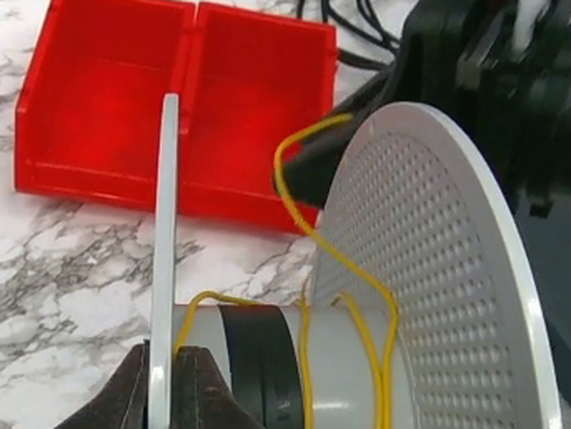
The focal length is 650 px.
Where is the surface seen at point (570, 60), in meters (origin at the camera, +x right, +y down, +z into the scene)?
(0.086, -0.046, 0.217)

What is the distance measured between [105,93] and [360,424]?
0.499 meters

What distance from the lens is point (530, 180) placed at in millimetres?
230

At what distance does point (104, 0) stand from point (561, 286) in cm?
43.9

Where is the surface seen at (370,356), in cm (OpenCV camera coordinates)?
(2.2, 3.7, 16.9)

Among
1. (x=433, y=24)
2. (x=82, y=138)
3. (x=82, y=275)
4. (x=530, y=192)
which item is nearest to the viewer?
(x=433, y=24)

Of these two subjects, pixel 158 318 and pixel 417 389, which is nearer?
pixel 158 318

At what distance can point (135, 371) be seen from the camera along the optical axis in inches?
4.59

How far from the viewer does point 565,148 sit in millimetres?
219

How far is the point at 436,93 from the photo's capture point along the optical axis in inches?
8.70

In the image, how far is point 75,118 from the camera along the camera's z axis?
0.573 metres

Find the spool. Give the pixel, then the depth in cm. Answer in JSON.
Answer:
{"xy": [433, 293], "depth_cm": 15.7}

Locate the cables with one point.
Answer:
(305, 383)

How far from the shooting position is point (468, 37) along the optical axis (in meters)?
0.214

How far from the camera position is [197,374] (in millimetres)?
118

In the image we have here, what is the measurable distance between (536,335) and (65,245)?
17.90 inches

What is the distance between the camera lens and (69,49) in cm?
57.1

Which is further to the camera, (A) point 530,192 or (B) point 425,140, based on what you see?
(A) point 530,192

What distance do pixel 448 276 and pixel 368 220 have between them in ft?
0.163
